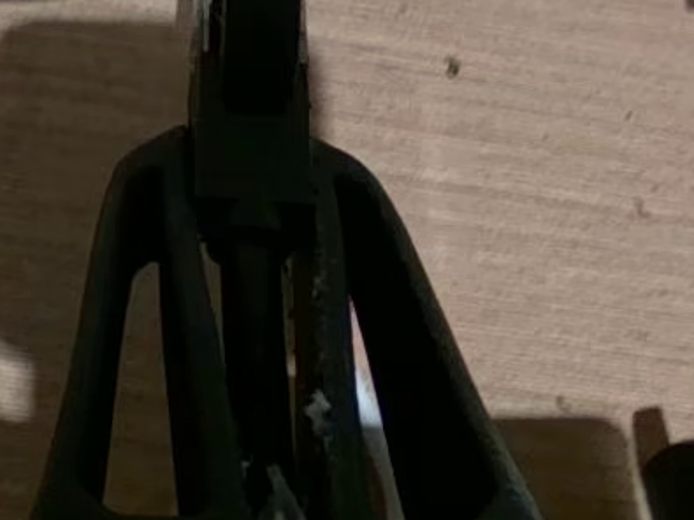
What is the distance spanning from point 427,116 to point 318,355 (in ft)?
0.238

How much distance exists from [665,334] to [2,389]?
0.284 ft

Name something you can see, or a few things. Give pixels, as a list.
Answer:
- black ethernet cable (248,51)

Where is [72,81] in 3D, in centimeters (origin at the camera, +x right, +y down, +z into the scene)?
(-3.7, -2.4, 14.8)

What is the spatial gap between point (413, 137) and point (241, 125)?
5.4cm

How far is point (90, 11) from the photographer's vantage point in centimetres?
15.2

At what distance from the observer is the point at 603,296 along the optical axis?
159 millimetres

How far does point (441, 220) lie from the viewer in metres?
0.157

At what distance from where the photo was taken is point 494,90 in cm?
16.5

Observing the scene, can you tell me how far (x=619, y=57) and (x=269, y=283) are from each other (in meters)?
0.087

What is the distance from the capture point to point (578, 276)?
159 mm

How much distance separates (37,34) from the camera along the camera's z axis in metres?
0.149

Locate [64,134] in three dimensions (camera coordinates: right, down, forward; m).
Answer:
(-0.037, -0.017, 0.146)

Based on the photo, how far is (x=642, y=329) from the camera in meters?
0.159

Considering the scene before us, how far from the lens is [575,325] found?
0.514 ft
